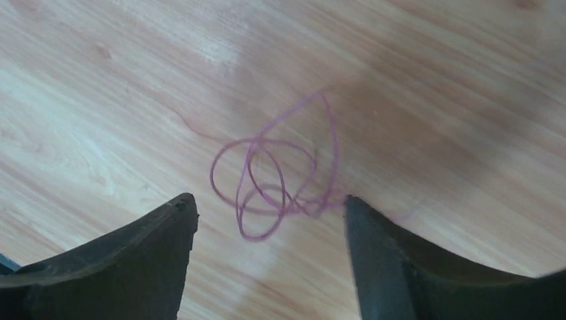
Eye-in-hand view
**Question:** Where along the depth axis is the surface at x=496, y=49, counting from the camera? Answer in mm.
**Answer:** 127 mm

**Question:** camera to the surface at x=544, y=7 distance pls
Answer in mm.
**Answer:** 116 mm

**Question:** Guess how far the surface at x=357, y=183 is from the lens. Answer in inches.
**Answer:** 6.8 in

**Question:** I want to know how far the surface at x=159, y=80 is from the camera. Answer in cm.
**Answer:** 17.9 cm

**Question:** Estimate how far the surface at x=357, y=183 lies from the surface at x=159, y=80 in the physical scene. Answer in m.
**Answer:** 0.110 m

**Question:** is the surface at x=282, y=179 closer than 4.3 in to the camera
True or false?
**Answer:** False

